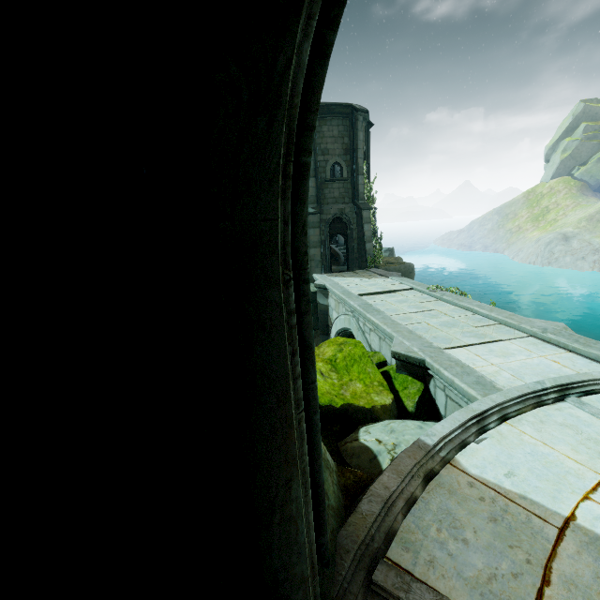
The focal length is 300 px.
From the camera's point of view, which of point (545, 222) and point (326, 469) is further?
point (545, 222)

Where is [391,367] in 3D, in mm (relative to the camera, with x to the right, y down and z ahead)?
(2571, 1885, 8438)

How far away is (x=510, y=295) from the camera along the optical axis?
133 feet

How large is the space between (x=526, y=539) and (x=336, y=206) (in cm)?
1770

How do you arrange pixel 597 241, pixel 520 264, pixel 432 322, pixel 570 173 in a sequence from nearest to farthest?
1. pixel 432 322
2. pixel 597 241
3. pixel 520 264
4. pixel 570 173

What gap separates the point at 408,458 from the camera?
4.13 metres

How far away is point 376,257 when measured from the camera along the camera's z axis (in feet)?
69.7

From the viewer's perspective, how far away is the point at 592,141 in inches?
2138

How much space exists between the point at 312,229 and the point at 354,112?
23.7 feet

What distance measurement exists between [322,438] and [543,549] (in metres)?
3.46

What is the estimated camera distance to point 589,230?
131 ft

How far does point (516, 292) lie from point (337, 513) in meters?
47.1

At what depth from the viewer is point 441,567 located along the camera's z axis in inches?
118

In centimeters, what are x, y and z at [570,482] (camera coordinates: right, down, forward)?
(343, 231, 380)

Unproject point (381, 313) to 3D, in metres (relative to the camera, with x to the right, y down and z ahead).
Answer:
(2.81, 0.47, 10.38)

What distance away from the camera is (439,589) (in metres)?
2.84

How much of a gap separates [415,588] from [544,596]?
3.71 feet

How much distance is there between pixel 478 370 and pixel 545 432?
2.13 metres

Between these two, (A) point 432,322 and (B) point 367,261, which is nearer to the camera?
(A) point 432,322

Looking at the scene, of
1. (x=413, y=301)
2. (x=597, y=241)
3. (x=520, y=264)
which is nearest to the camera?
(x=413, y=301)

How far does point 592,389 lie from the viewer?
5484 millimetres

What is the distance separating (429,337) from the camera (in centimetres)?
852
